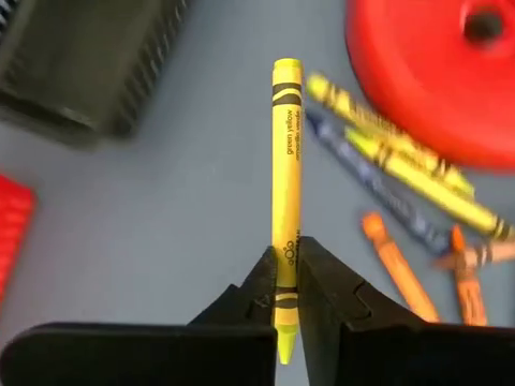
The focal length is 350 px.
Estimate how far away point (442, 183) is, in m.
0.158
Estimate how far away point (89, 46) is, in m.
0.180
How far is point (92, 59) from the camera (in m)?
0.179
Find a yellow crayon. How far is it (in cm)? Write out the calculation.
Position in the image: (378, 128)
Edges: (308, 79), (474, 194)
Apparent size = sqrt((474 - 308)^2 + (194 - 79)^2) = 202 px
True size ≈ 9.4 cm
Distance = focal length * true size / apparent size = 350 * 9.4 / 202 = 16.3 cm
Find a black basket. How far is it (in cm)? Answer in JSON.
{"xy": [50, 62], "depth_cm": 18.1}
